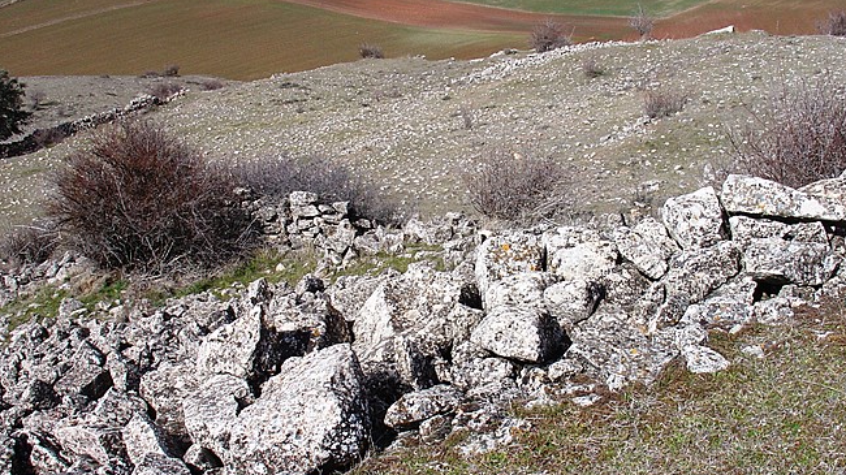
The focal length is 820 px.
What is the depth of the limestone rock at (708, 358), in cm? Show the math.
Opposite edges: (684, 362), (729, 362)
Real size ~ 33.0 cm
Size in the image = 729 - 684 = 45 px
Distance = focal length * real size / size in the image = 820 * 33.0 / 45 = 601.3 cm
